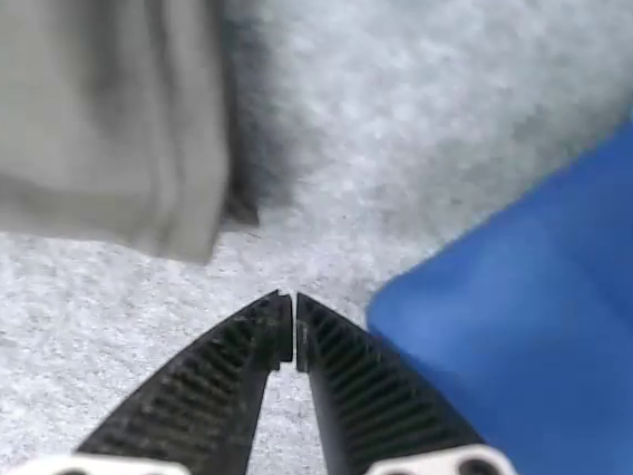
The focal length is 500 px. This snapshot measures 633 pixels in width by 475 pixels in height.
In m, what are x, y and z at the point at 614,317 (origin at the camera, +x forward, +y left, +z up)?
(0.085, -0.050, -0.013)

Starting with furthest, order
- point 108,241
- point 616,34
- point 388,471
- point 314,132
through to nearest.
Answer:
point 108,241 → point 314,132 → point 616,34 → point 388,471

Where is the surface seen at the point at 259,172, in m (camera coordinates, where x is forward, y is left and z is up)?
(0.137, 0.015, 0.018)

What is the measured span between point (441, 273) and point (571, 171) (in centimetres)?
2.9

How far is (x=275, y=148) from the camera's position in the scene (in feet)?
0.433

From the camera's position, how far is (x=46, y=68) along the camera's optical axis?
0.128 meters

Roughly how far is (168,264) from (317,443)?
0.324 ft

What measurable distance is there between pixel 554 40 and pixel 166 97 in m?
0.091

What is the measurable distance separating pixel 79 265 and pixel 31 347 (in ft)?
0.175

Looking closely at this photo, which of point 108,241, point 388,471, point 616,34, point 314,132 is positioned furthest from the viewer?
point 108,241

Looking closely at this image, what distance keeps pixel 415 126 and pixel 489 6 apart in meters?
0.030

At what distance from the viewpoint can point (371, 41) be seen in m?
0.113

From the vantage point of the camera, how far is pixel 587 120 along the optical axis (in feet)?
0.380

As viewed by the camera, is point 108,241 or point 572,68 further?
point 108,241

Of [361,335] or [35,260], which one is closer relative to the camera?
[361,335]

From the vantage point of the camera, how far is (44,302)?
178mm

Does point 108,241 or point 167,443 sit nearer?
point 167,443

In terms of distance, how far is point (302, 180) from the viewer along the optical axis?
13.6 cm

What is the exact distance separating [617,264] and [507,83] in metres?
0.050

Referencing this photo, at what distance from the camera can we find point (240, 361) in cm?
10.5

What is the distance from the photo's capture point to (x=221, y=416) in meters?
0.089

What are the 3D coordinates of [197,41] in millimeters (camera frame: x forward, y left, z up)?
(119, 28, 46)

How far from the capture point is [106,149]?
140mm
